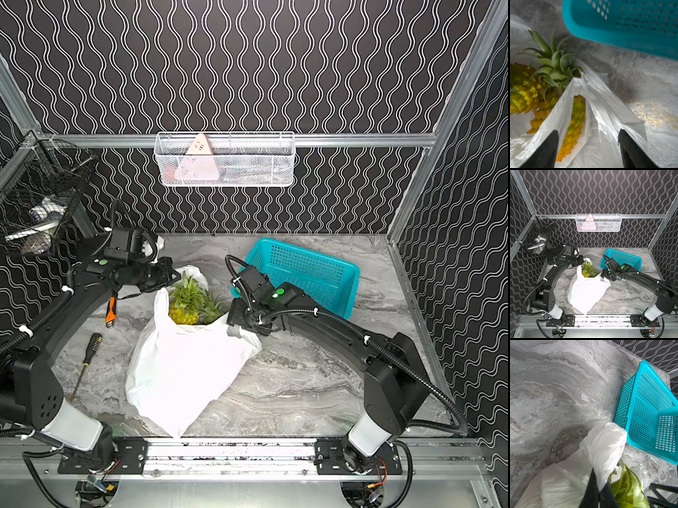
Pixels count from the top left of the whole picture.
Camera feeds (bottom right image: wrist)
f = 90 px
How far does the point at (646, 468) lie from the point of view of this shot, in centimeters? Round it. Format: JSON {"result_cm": 44}
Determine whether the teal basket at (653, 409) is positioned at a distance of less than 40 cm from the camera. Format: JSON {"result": false}
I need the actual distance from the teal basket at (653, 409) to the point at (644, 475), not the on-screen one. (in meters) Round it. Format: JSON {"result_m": 0.31}
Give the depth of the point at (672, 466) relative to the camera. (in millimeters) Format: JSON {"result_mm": 571}
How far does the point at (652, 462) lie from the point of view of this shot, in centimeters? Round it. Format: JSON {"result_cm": 46}
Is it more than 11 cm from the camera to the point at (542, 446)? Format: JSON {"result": true}
